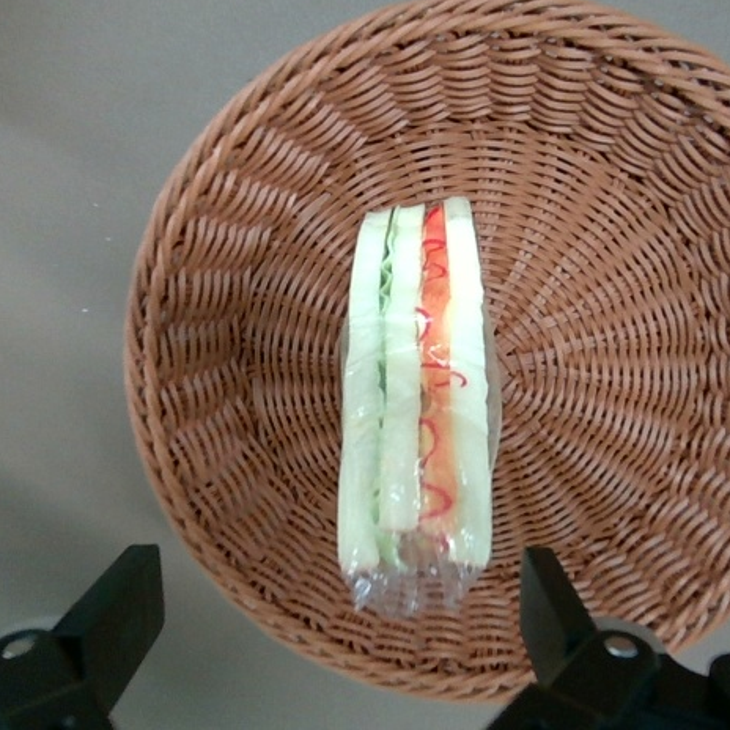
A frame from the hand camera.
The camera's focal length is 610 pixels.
Q1. Point to the basket. If something is missing from the image, reply "unknown".
A1. (653, 291)

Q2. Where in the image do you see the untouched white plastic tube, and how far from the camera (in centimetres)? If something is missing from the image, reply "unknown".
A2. unknown

Q3. Is the target, the sandwich at (416, 390), left or right of where the fingers are? Answer in a sentence. If something is missing from the image, reply "unknown".
A3. In the photo, the sandwich at (416, 390) is found to the right of the gripper.

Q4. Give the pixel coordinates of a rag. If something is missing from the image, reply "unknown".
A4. unknown

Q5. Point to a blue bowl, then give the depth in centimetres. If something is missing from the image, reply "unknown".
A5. unknown

